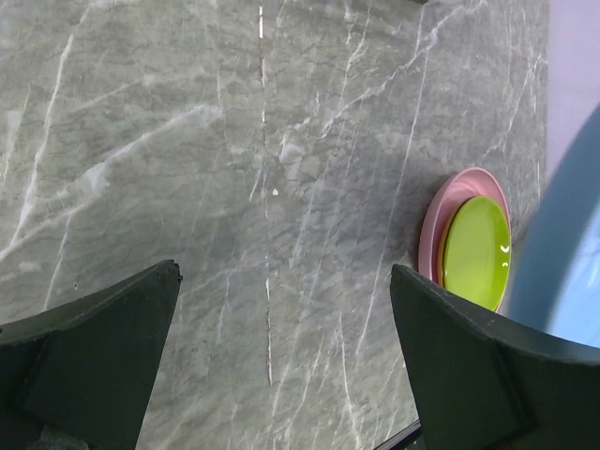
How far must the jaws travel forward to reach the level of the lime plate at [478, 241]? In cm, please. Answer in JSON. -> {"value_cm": 19.4}
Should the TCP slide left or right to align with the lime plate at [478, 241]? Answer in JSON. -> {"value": "right"}
